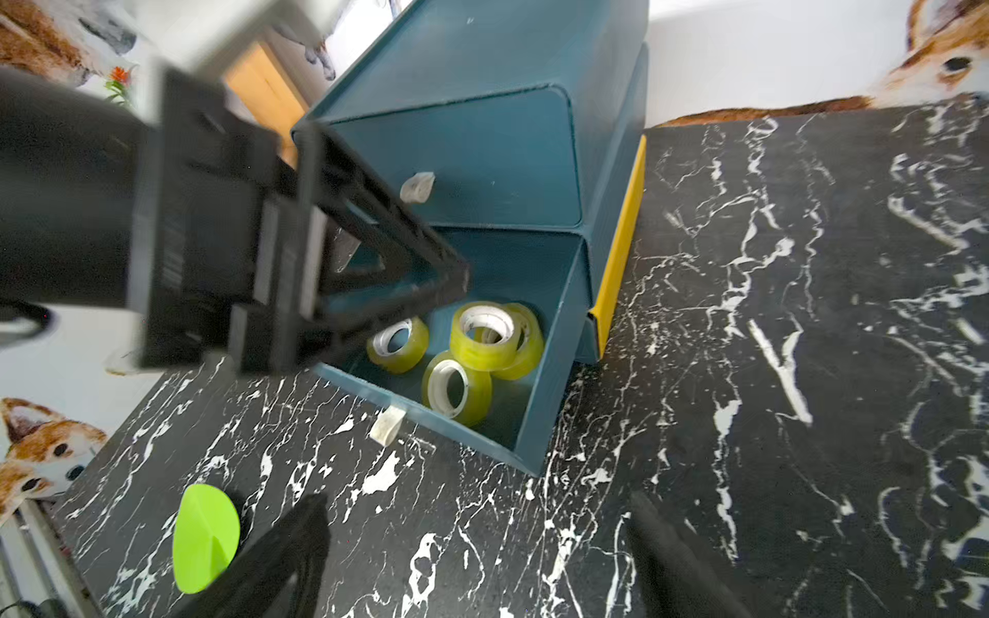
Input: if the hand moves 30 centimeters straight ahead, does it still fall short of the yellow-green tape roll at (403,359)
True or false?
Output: False
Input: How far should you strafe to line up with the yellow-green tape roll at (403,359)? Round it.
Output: 6 centimeters to the left
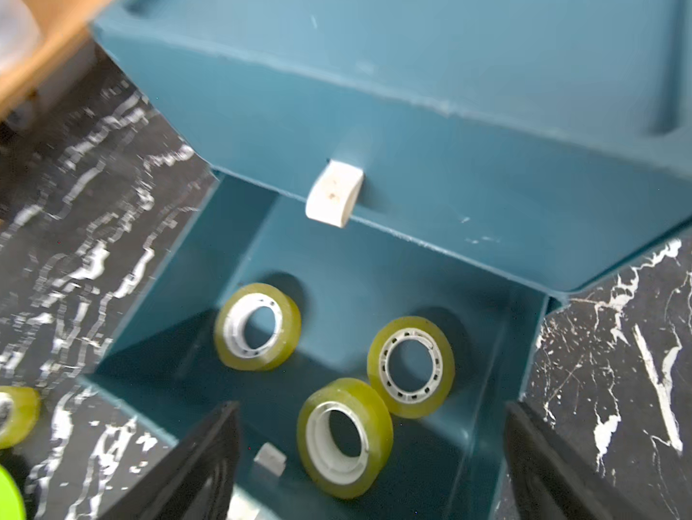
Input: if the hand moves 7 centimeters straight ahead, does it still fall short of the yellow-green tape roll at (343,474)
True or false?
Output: False
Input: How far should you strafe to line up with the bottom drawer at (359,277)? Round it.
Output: 1 centimeter to the left
